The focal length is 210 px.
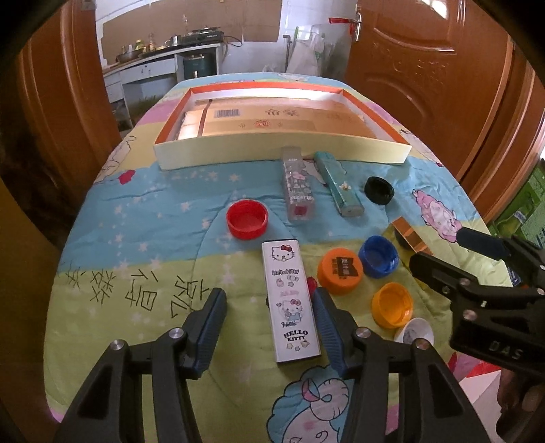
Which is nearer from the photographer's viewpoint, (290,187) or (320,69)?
(290,187)

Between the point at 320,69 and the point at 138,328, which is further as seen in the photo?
the point at 320,69

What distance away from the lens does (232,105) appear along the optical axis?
0.937ft

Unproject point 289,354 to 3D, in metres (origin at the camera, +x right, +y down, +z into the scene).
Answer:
(0.010, 0.062, 0.098)

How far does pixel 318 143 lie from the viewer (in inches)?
7.75

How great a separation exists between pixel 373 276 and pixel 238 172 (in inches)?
5.88

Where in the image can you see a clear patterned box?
(297,184)

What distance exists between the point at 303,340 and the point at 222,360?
0.047 m

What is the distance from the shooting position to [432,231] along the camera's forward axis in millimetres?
167

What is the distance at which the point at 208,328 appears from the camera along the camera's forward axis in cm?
8.5

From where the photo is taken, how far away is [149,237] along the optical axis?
14.5 centimetres

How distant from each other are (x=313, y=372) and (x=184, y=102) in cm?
37.3

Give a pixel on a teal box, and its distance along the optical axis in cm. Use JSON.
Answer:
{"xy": [342, 189], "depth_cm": 17.3}

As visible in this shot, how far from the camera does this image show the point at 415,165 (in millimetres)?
238

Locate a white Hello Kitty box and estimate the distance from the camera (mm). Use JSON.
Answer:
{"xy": [291, 303], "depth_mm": 115}

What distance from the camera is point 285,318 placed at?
0.110 meters

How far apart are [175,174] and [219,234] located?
91mm

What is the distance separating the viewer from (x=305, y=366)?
104mm

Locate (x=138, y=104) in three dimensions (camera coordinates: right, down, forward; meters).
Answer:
(-1.220, -1.238, 1.348)
